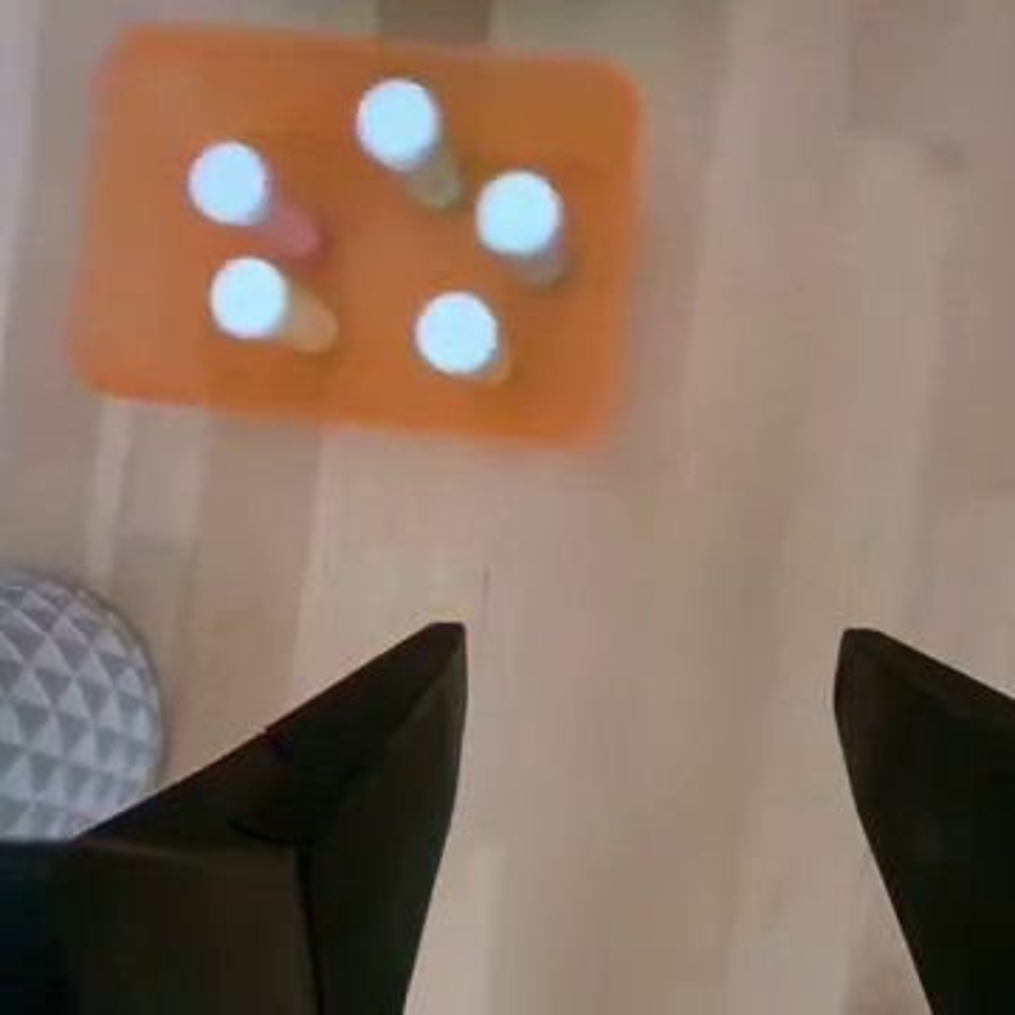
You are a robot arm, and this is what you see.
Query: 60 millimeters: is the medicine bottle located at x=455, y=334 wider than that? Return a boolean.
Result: False
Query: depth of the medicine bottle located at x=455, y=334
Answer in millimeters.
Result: 297 millimeters
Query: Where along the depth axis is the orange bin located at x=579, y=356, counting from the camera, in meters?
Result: 0.358 meters
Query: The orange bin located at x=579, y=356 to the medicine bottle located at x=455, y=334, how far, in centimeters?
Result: 7.3 centimeters
